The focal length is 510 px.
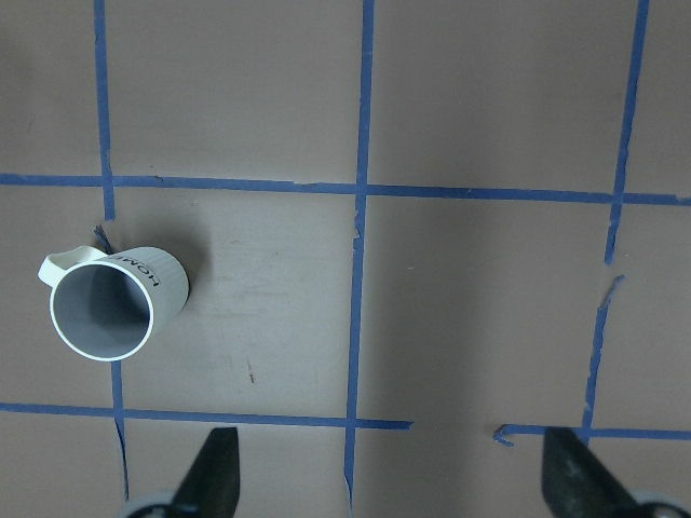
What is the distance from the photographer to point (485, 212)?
481 mm

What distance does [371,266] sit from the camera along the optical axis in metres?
0.494

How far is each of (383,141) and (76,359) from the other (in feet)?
1.252

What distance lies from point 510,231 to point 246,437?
342mm

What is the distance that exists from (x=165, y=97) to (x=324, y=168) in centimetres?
15.9

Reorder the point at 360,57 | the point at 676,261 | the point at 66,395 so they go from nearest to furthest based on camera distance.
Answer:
the point at 360,57 < the point at 676,261 < the point at 66,395

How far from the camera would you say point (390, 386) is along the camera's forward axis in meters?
0.517

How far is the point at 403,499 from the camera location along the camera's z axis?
0.542 meters

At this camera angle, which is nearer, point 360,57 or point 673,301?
point 360,57

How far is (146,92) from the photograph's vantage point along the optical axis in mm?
464

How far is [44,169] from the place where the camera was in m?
0.480

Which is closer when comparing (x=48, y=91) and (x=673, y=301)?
(x=48, y=91)

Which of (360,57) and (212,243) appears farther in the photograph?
(212,243)

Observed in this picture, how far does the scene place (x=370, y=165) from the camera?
18.68 inches

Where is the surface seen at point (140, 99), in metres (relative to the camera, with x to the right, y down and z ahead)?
(-0.197, -0.147, 0.465)

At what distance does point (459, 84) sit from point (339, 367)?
0.971ft

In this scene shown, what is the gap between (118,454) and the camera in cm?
53.6

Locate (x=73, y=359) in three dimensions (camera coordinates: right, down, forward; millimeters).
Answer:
(-288, 104, 518)

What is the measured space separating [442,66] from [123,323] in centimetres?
38.1

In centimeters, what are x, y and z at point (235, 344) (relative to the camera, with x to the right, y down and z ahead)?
(-12.0, 8.7, 51.2)

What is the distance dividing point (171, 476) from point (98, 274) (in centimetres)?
23.6

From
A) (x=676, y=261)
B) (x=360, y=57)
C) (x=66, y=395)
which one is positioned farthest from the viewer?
(x=66, y=395)

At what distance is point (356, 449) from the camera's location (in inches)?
20.93
